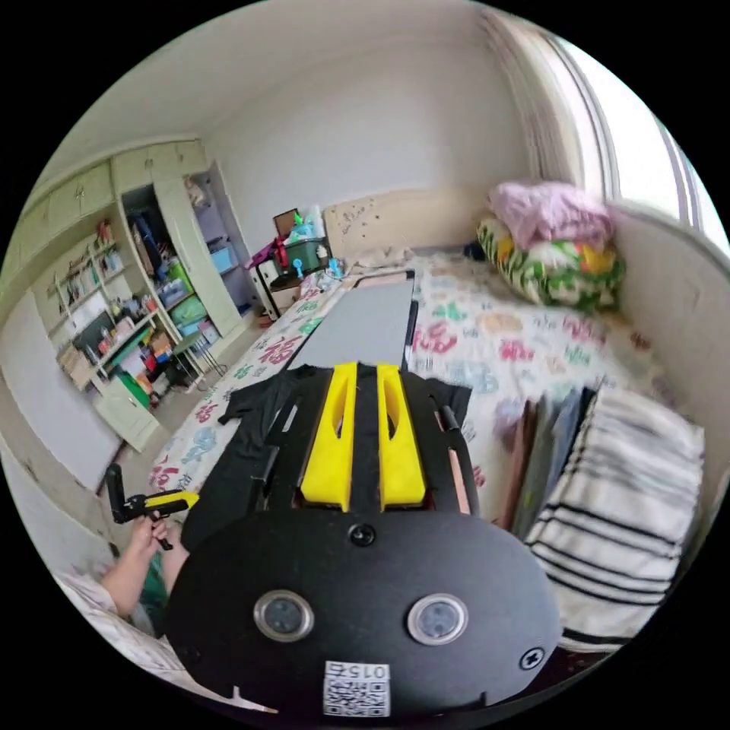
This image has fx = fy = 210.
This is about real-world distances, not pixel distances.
the point at [372, 307] / the point at [339, 274] distance ... 1.07 m
the point at [274, 555] depth estimate ... 0.04 m
the point at [188, 305] camera depth ... 2.37 m
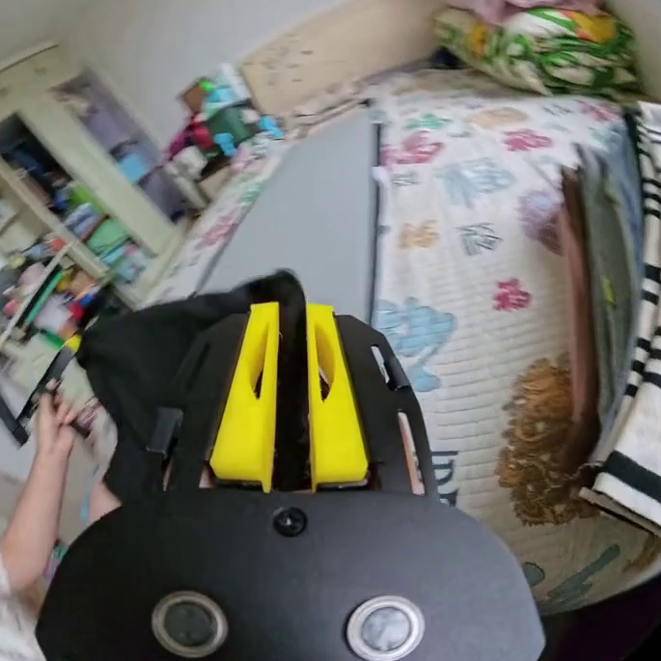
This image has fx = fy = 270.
the point at [51, 278] / the point at [106, 181] distance ... 1.28 m
the point at [51, 278] depth estimate ... 1.81 m
the point at [341, 185] camera depth ... 0.77 m
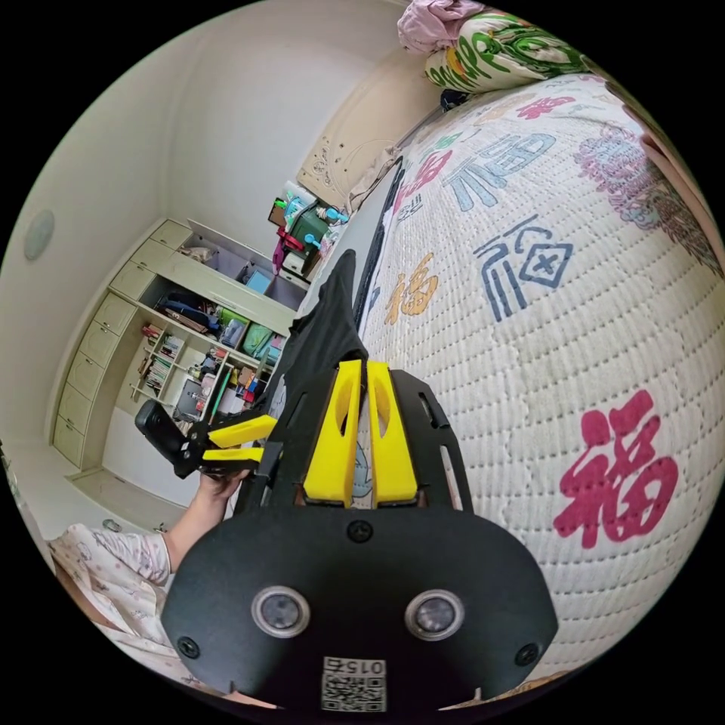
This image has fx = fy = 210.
the point at [216, 273] / the point at [278, 189] distance ... 1.64 m
the point at [267, 323] depth estimate ... 3.13 m
the point at [241, 400] camera depth ... 3.03 m
